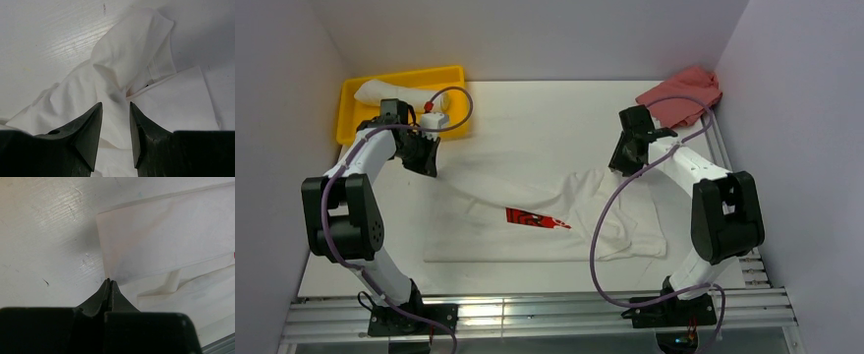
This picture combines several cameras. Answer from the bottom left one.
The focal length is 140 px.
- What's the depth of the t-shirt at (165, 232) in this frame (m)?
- Around 0.198 metres.
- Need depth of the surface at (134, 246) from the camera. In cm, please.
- Roughly 20.1 centimetres.
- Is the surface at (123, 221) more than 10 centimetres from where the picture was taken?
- yes
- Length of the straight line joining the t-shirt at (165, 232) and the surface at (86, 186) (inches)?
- Just about 4.6 inches.
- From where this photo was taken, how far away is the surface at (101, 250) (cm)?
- The camera is 19.9 centimetres from the surface at (101, 250).
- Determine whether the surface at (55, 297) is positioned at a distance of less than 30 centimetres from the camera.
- yes
